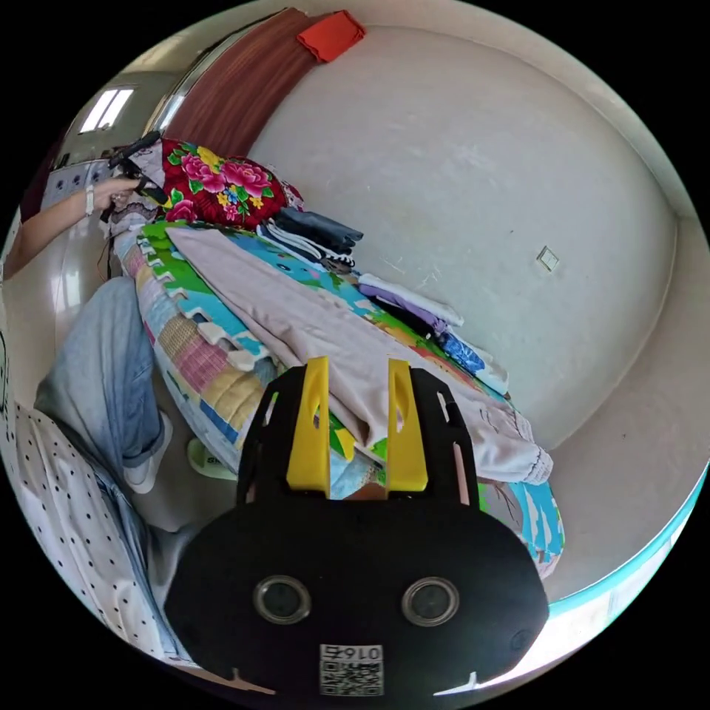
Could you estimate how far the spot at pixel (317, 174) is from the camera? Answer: Roughly 93.4 cm.
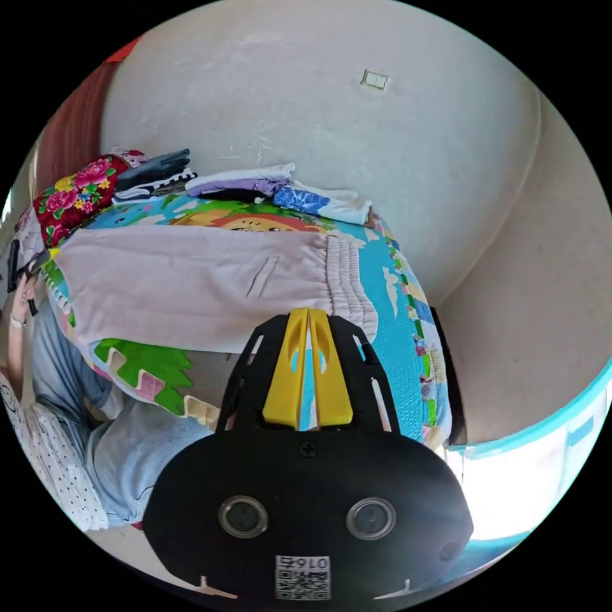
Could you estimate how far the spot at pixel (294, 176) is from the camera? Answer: Roughly 78.1 cm.
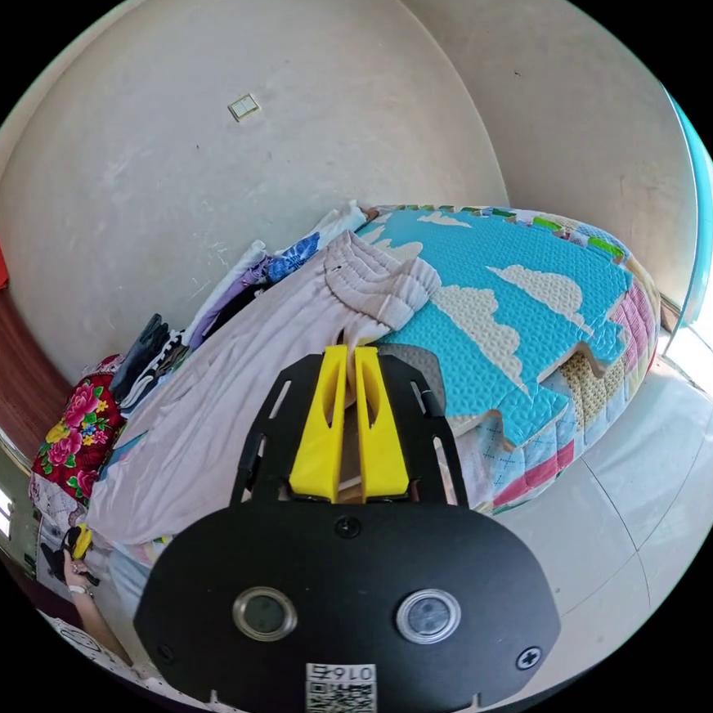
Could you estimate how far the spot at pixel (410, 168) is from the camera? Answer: Roughly 86.8 cm.
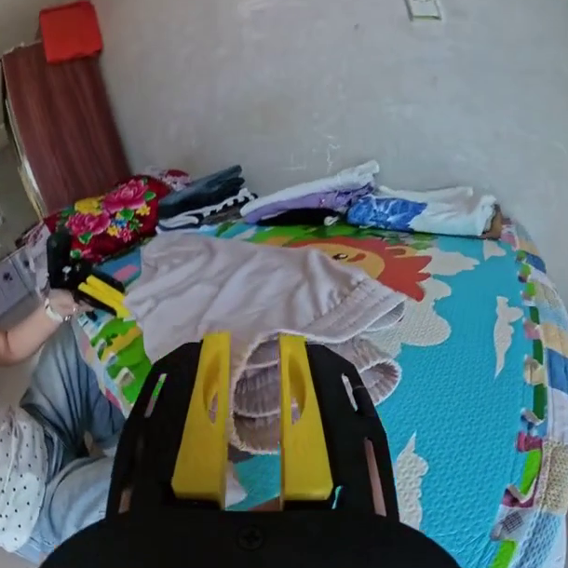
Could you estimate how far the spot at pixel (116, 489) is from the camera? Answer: Roughly 4.4 cm.
